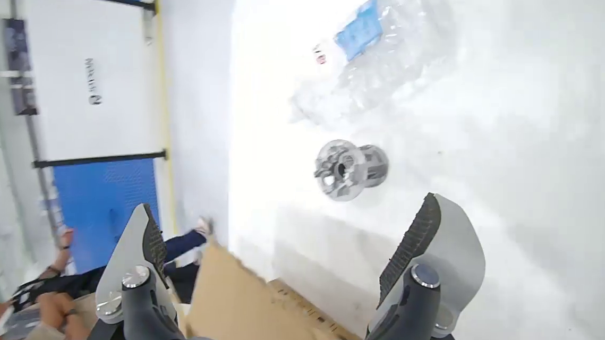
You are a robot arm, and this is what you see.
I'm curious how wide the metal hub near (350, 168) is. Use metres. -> It measures about 0.051 m.
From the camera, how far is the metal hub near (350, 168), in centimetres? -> The depth is 21.9 cm.
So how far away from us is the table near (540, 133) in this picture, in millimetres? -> 155 mm.
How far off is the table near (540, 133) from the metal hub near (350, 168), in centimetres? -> About 13.5 cm.
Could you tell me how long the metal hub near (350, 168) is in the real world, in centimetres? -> I make the metal hub near (350, 168) about 7.3 cm.
